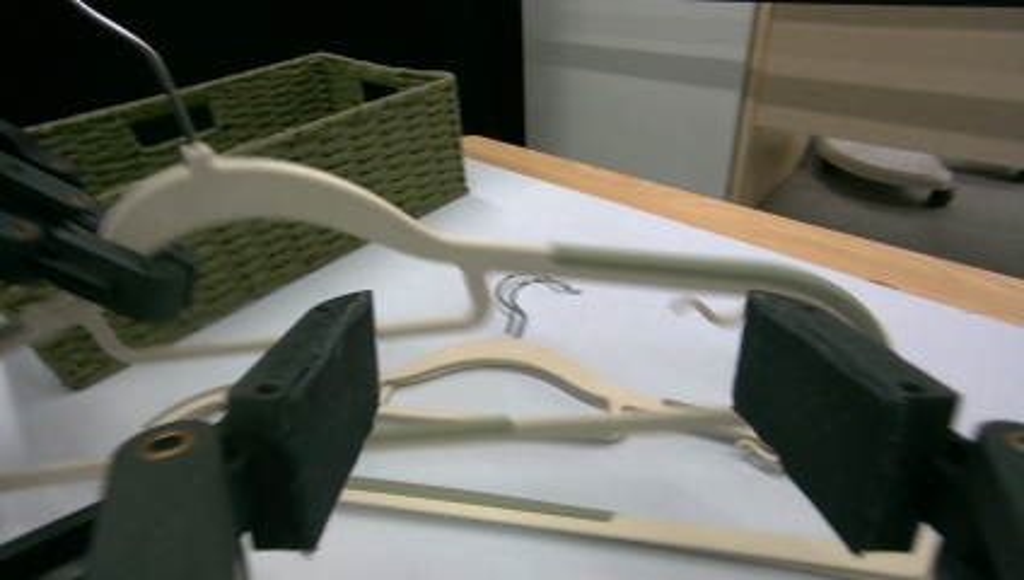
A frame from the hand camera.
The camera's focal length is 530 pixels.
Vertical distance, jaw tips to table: 164 mm
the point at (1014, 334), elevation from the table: 0 mm
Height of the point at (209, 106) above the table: 101 mm
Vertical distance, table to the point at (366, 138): 96 mm
